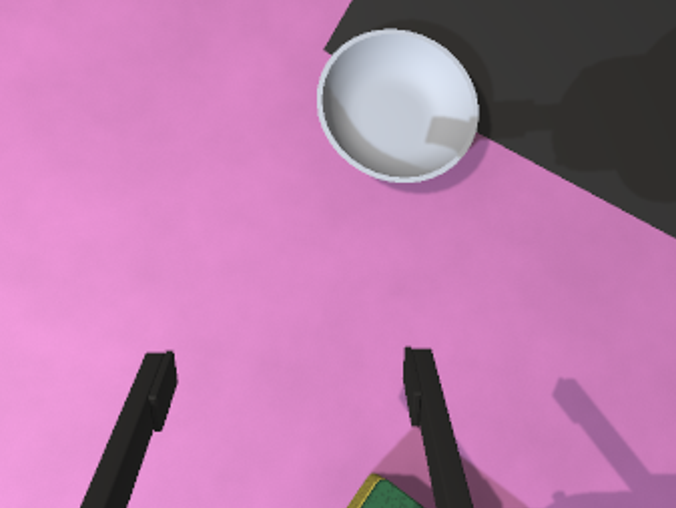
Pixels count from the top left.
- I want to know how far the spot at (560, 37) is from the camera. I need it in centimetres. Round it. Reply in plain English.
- Roughly 40 centimetres.
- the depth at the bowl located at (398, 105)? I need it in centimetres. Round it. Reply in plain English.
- 37 centimetres, roughly.
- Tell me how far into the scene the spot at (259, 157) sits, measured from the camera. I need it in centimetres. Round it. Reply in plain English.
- 35 centimetres or so.
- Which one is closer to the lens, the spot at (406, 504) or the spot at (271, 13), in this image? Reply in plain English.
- It's the spot at (406, 504).
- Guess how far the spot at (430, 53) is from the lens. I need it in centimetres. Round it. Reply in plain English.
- Somewhere near 36 centimetres.
